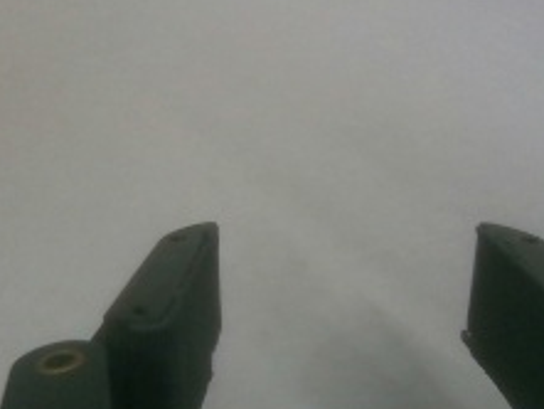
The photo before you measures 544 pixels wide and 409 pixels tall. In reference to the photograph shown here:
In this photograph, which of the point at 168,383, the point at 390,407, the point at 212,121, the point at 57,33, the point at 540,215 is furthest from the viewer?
the point at 57,33

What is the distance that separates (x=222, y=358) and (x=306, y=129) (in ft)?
0.245

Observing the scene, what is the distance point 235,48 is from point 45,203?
8.1 cm

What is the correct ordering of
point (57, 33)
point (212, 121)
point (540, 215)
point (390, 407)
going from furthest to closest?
1. point (57, 33)
2. point (212, 121)
3. point (540, 215)
4. point (390, 407)

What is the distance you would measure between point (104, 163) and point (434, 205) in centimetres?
9.9

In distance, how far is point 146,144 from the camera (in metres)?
0.169

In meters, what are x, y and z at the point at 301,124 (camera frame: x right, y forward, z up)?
(0.009, 0.168, 0.025)

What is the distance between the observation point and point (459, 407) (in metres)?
0.119

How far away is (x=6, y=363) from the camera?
0.443 feet

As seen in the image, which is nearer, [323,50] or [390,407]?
[390,407]

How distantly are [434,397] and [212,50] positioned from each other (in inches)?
5.24

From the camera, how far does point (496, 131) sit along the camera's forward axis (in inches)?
6.32

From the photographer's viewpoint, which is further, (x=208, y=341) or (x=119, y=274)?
(x=119, y=274)

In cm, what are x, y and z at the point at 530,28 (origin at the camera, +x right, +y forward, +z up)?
(9.0, 18.4, 6.1)

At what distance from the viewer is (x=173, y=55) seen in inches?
7.47

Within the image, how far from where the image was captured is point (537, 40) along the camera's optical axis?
18.0cm

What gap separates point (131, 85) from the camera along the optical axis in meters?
0.183

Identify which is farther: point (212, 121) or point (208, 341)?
point (212, 121)

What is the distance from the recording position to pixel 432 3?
0.637 feet

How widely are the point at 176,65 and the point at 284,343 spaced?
105mm

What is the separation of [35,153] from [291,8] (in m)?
0.102

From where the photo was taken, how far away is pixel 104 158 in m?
0.167

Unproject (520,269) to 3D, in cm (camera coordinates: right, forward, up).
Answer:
(3.8, 7.8, -1.0)
